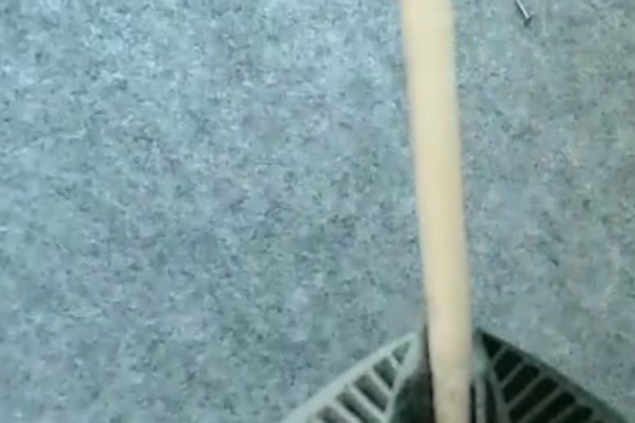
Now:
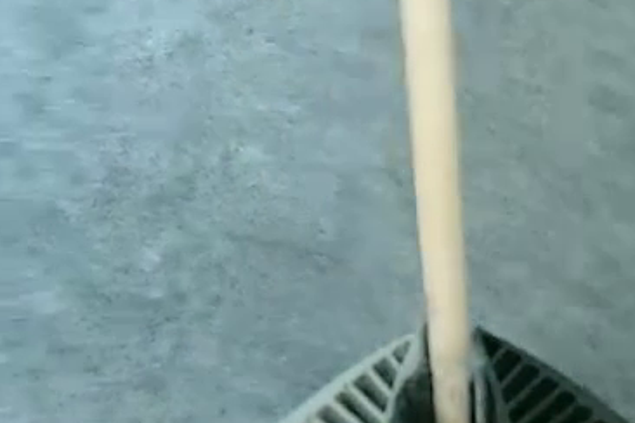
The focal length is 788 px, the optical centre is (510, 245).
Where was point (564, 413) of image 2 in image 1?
on the gripper
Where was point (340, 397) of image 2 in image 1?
on the gripper
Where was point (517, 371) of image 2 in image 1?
on the gripper
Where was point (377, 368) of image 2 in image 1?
on the gripper
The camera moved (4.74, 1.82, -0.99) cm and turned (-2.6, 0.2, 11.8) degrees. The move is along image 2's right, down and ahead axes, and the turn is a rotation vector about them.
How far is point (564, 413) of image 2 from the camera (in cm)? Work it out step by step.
In image 1: it moves with the camera, so can't triangulate
Depth ≈ 10.9 cm
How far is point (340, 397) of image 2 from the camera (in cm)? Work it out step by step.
In image 1: it moves with the camera, so can't triangulate
Depth ≈ 11.1 cm
